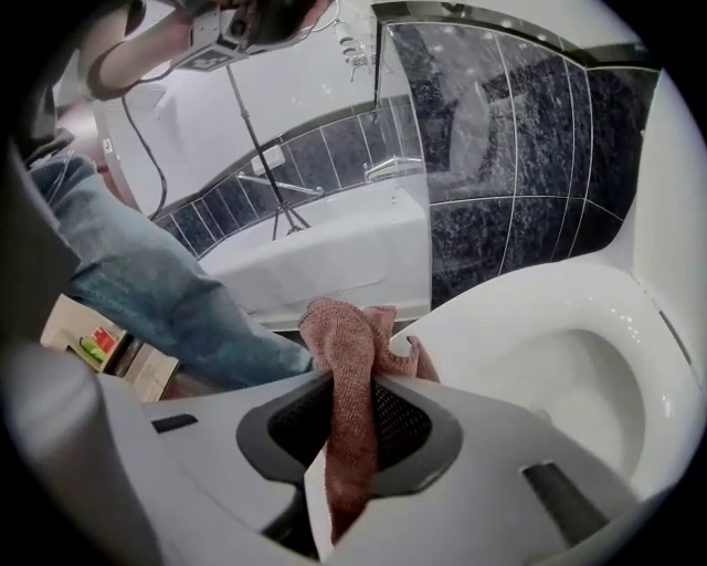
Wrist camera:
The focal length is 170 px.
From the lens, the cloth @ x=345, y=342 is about 3.9 in away.
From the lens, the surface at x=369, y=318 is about 4.5 in away.
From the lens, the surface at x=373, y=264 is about 19.4 in away.
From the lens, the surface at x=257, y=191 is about 37.5 in away.
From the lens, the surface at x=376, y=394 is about 3.5 in away.
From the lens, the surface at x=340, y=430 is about 3.2 in away.
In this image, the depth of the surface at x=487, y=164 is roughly 10.1 in.
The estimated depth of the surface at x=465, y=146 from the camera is 9.6 in.
